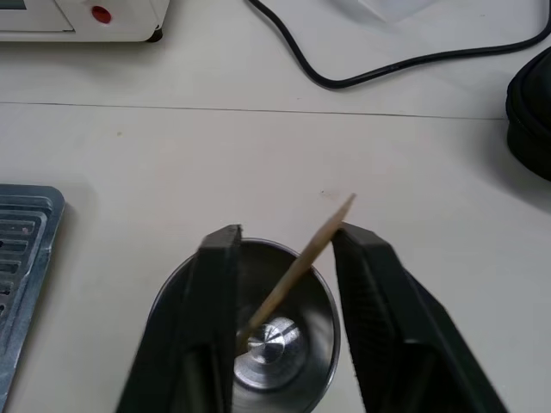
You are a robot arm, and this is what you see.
point-to-point distance the thin pale wooden skewer @ column 303, row 262–point column 220, row 260 = 2.4in.
point-to-point distance point column 501, row 151–point column 353, row 246 = 8.2in.
point-to-point distance point column 442, row 80–point column 347, row 12 = 4.3in.
point-to-point distance point column 530, row 36–point column 309, row 29 = 7.0in.
